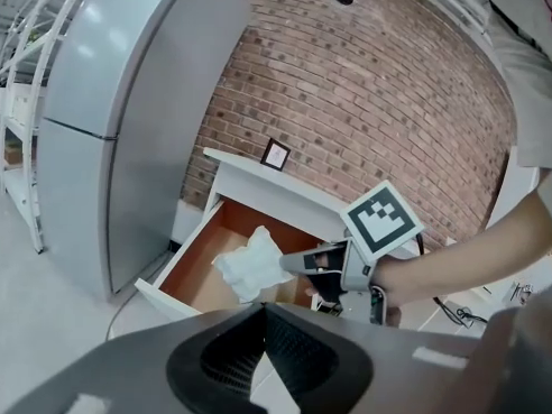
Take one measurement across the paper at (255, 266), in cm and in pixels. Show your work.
Actual size ~ 10.6 cm
Edge pixels: (228, 285), (280, 249)
Apparent size = sqrt((280 - 228)**2 + (285 - 249)**2) = 63 px
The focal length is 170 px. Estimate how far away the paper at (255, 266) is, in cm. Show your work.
Distance = focal length * actual size / apparent size = 170 * 10.6 / 63 = 28.6 cm
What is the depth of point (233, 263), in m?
0.271
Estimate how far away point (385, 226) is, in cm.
14.9
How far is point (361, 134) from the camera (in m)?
0.766
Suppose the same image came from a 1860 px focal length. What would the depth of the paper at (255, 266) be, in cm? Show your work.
Distance = focal length * actual size / apparent size = 1860 * 10.6 / 63 = 313.0 cm
